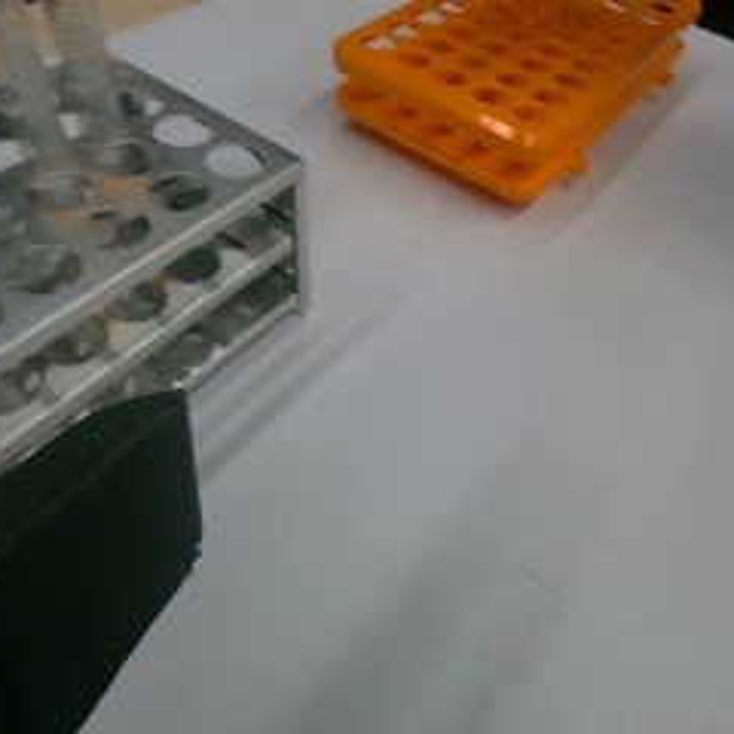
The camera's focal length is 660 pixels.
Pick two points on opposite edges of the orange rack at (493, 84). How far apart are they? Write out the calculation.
Physical size ≈ 17.0 cm
Edges: (341, 100), (634, 100)
Size in pixels = 634 - 341 = 293 px
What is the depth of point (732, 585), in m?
0.233
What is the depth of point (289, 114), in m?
0.365
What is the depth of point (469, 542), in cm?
22.7
